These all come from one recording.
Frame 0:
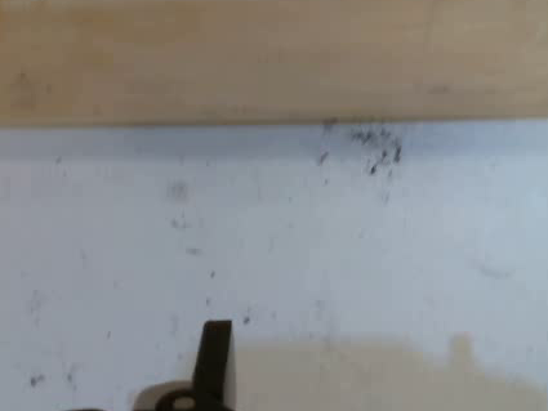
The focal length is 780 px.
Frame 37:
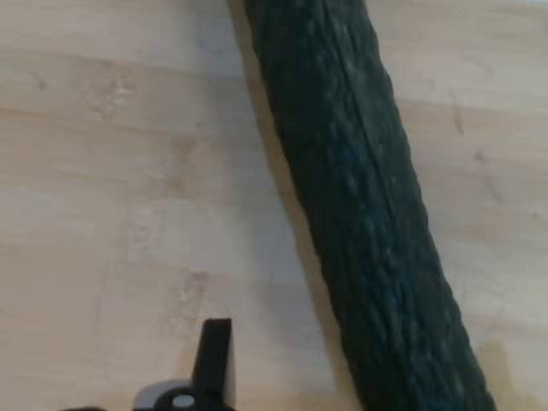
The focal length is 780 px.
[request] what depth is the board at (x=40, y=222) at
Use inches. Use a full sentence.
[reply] The depth of the board at (x=40, y=222) is 11.3 inches.
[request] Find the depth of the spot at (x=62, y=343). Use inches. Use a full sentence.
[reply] Relative to the camera, the spot at (x=62, y=343) sits at a depth of 10.7 inches.
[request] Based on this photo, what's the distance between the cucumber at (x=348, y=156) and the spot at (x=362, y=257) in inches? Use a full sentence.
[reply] distance from the cucumber at (x=348, y=156) to the spot at (x=362, y=257) is roughly 1.3 inches
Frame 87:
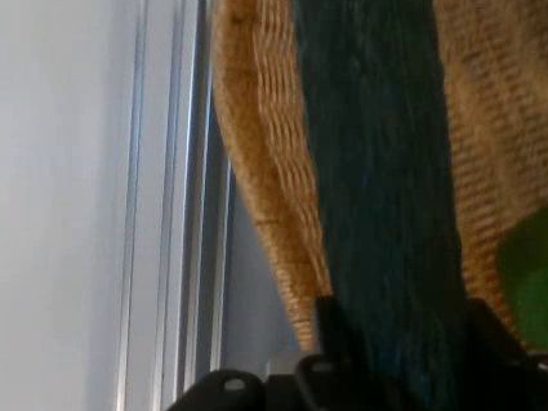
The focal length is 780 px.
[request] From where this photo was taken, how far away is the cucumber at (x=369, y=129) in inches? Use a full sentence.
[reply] In this image, the depth of the cucumber at (x=369, y=129) is roughly 5.9 inches.
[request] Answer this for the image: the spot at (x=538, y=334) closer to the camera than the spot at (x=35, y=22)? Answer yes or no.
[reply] yes
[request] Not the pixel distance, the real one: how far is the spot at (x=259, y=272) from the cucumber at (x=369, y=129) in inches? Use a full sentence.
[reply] Between the spot at (x=259, y=272) and the cucumber at (x=369, y=129), the distance is 12.3 inches.
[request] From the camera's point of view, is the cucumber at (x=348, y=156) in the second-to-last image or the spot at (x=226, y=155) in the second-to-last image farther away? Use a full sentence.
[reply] Of the spot at (x=226, y=155) in the second-to-last image and the cucumber at (x=348, y=156) in the second-to-last image, the camera is farther from the spot at (x=226, y=155) in the second-to-last image.
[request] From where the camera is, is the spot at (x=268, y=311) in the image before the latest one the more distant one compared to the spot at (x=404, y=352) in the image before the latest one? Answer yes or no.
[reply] yes
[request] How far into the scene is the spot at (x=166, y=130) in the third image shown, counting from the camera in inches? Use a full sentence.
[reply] The distance from the camera to the spot at (x=166, y=130) in the third image shown is 17.7 inches.
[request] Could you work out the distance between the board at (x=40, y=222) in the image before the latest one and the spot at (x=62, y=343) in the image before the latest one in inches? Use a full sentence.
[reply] The board at (x=40, y=222) in the image before the latest one and the spot at (x=62, y=343) in the image before the latest one sit about 1.8 inches from each other.
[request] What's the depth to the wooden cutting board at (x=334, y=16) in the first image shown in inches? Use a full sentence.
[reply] The wooden cutting board at (x=334, y=16) in the first image shown sits 12.2 inches from the camera.
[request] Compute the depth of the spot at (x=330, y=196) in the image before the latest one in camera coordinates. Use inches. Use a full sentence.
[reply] Along the camera's viewing axis, the spot at (x=330, y=196) in the image before the latest one is 9.6 inches out.
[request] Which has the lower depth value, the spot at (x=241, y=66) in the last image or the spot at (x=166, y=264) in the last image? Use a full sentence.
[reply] Depth-wise, of the spot at (x=241, y=66) in the last image and the spot at (x=166, y=264) in the last image, the nearer is the spot at (x=241, y=66) in the last image.
